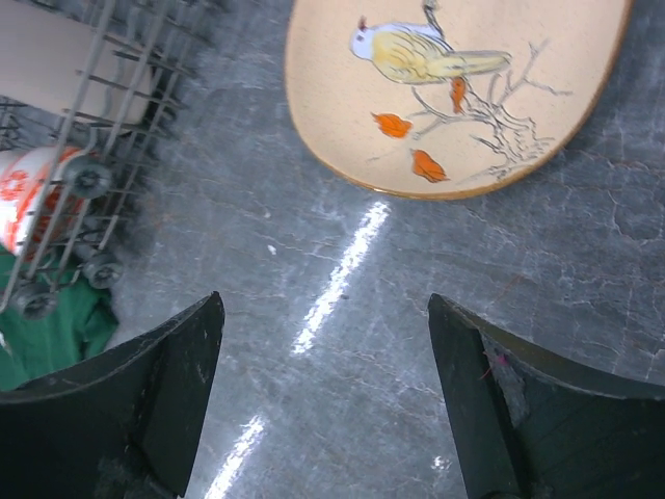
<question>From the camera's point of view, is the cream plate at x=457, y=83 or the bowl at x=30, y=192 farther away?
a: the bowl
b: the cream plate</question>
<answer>a</answer>
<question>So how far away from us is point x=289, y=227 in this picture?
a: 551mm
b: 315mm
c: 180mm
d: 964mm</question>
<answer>b</answer>
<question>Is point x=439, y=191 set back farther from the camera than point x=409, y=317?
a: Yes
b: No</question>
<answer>b</answer>
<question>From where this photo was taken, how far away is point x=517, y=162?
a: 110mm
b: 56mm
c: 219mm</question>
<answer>c</answer>
